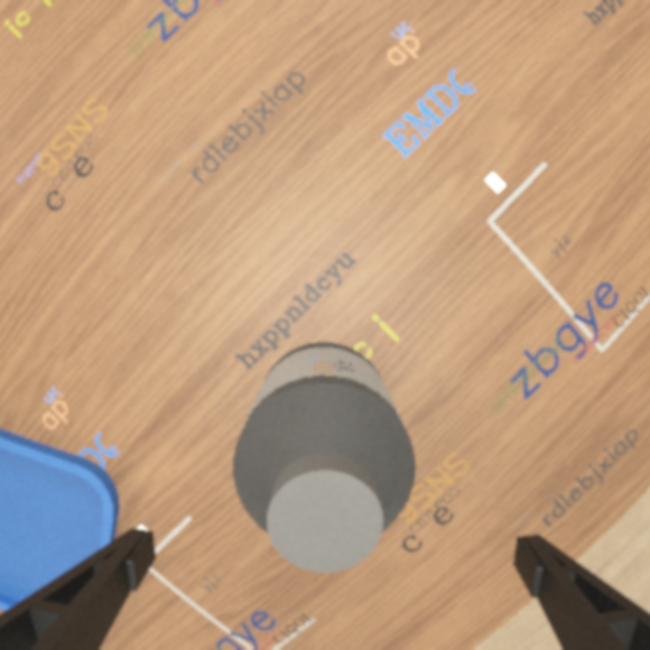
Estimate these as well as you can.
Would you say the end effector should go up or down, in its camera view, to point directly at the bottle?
up

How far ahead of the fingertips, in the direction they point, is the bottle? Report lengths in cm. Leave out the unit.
1.7

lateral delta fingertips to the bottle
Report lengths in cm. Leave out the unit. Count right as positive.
-0.3

